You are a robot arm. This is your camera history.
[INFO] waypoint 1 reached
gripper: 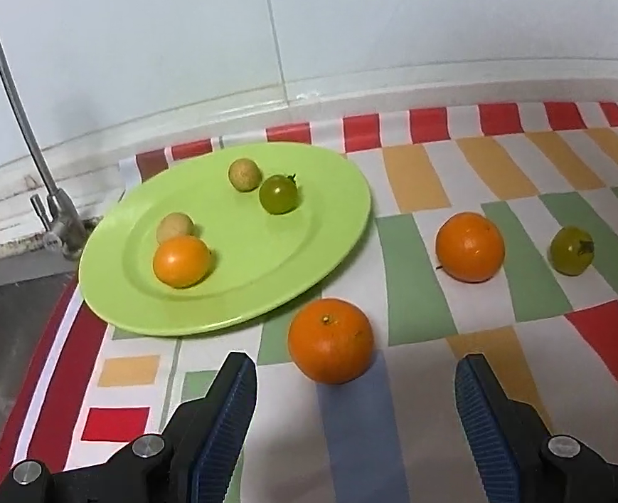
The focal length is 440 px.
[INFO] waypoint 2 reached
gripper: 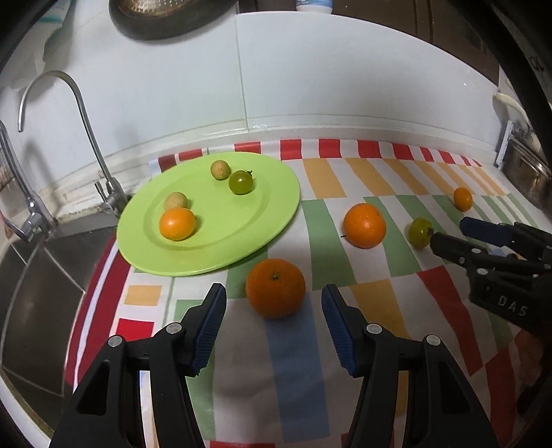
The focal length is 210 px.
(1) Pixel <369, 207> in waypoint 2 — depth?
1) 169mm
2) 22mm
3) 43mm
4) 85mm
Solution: 1)
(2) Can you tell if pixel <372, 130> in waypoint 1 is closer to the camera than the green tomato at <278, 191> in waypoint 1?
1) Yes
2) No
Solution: 2)
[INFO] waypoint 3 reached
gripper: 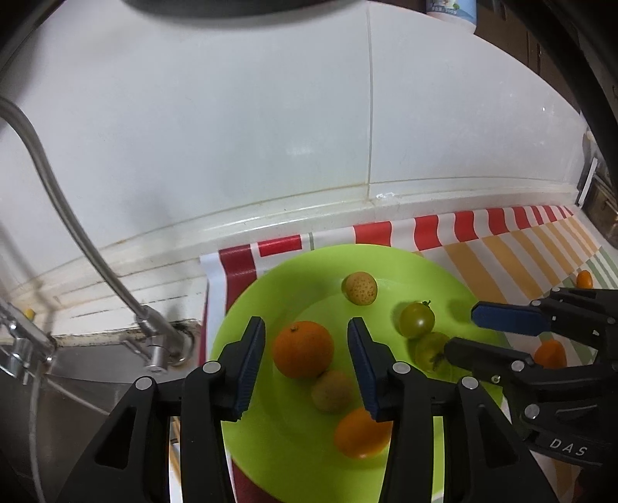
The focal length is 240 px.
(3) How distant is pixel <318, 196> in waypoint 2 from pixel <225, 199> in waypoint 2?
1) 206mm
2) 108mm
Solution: 2)
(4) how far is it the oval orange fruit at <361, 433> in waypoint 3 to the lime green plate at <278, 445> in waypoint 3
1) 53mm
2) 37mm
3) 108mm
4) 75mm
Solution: 1)
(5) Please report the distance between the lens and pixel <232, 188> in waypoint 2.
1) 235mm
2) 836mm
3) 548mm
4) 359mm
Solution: 1)
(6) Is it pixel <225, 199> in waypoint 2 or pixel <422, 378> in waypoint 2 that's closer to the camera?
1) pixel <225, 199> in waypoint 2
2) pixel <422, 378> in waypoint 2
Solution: 2)
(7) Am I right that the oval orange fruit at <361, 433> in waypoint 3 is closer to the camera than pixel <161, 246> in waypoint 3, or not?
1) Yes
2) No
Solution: 1)
